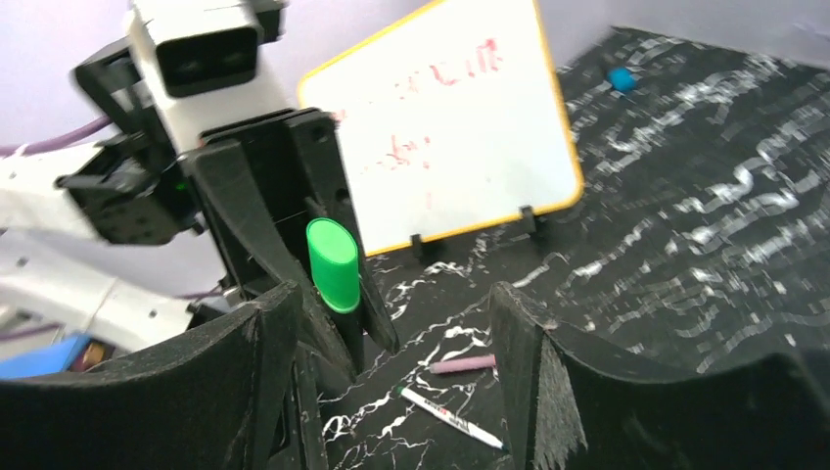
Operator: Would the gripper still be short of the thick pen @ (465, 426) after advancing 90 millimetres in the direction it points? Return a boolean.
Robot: false
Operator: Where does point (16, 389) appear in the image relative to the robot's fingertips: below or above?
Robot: below
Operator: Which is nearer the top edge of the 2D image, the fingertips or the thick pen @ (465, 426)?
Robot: the fingertips
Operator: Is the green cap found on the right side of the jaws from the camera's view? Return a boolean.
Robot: false
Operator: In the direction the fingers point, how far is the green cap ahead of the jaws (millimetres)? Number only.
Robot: 22
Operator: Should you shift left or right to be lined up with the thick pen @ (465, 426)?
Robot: right
